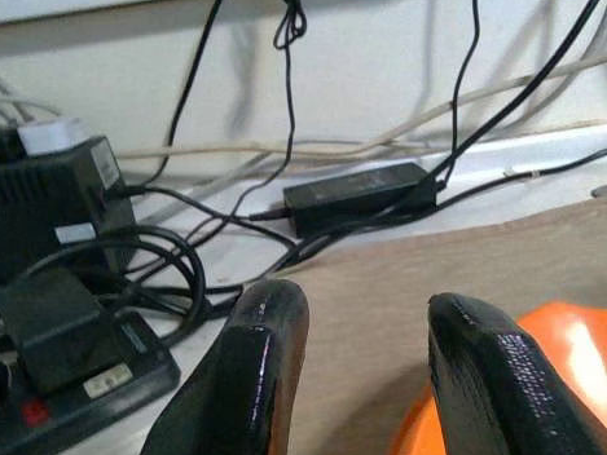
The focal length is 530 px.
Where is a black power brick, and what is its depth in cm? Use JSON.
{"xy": [319, 204], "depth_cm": 45.6}
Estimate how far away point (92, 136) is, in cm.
47.4
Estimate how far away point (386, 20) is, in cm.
45.7
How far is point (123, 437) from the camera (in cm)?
28.1
